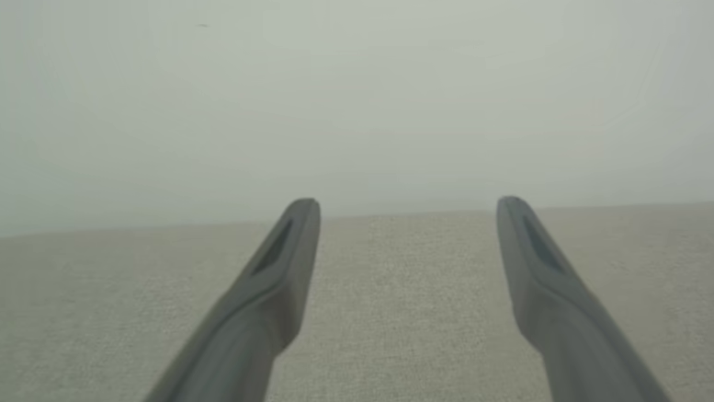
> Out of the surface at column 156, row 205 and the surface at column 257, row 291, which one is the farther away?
surface at column 156, row 205
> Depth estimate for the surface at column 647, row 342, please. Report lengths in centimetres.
27.3
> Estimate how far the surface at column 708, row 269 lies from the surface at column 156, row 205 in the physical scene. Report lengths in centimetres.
61.2
